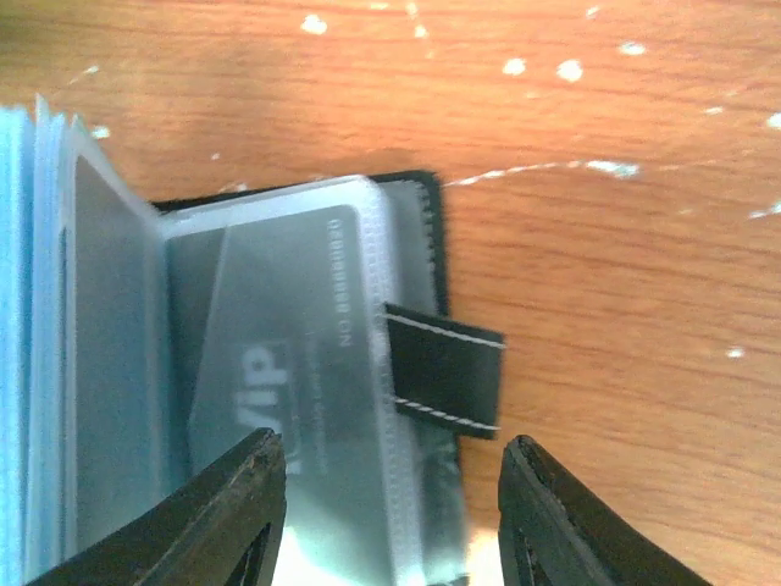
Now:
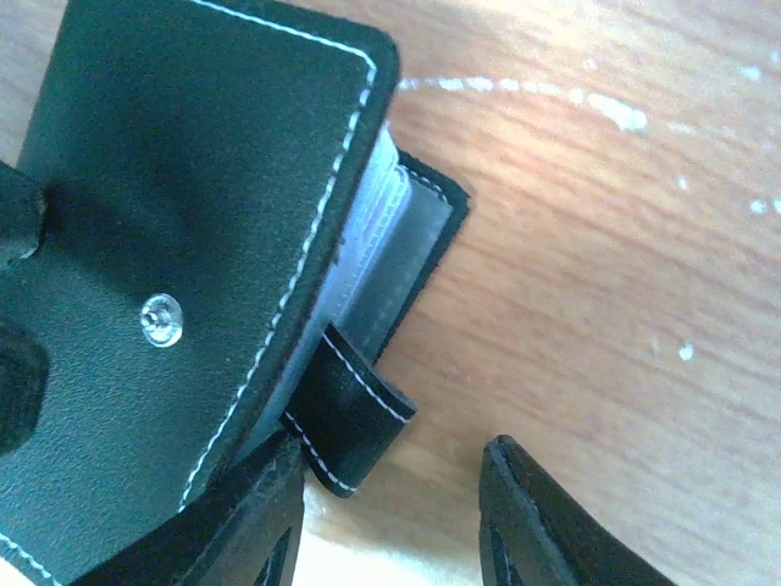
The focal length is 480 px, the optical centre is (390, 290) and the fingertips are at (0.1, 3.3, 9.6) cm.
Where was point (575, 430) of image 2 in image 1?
[656, 444]
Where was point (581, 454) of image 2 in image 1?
[668, 465]
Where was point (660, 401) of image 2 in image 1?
[727, 400]
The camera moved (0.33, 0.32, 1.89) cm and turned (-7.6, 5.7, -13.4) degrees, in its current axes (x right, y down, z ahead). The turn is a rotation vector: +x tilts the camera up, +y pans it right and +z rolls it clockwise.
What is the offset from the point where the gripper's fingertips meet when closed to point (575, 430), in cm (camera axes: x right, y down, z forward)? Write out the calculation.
Match in image 1: (656, 444)
Lens distortion: small
With the camera's turn undone = (656, 444) rotated by (7.6, -5.7, 13.4) degrees = (557, 418)
Disparity in x = 557 - 575 = -18 px
Pixels from centre = 557 - 390 = 167 px
Depth = (focal length * move right - pixels from centre * move ahead) / disparity = (480 * 0.33 - 167 * 1.89) / (-18) = (158.4 - 315.63) / (-18) = -157.23 / (-18) = 8.7 cm
Right of the camera = (x - centre x) * depth / focal length = (575 - 390) * 8.7 / 480 = 3.4 cm
Down from the camera = (y - centre y) * depth / focal length = (430 - 290) * 8.7 / 480 = 2.5 cm
Offset = (right, down, depth) - fingertips = (3.4, 2.5, 8.7) - (0.1, 3.3, 9.6) = (3.3, -0.8, -0.9) cm
Between the fingers? maybe
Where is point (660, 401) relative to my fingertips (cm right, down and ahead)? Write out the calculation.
Match in image 1: (727, 400)
Lens distortion: small
With the camera's turn undone = (727, 400) rotated by (7.6, -5.7, 13.4) degrees = (628, 394)
Disparity in x = 628 - 660 = -32 px
Pixels from centre = 628 - 390 = 238 px
Depth = (focal length * move right - pixels from centre * move ahead) / disparity = (480 * 0.33 - 238 * 1.89) / (-32) = (158.4 - 449.82) / (-32) = -291.42 / (-32) = 9.1 cm
Right of the camera = (x - centre x) * depth / focal length = (660 - 390) * 9.1 / 480 = 5.1 cm
Down from the camera = (y - centre y) * depth / focal length = (401 - 290) * 9.1 / 480 = 2.1 cm
Offset = (right, down, depth) - fingertips = (5.1, 2.1, 9.1) - (0.1, 3.3, 9.6) = (5.0, -1.2, -0.5) cm
Between the fingers? no
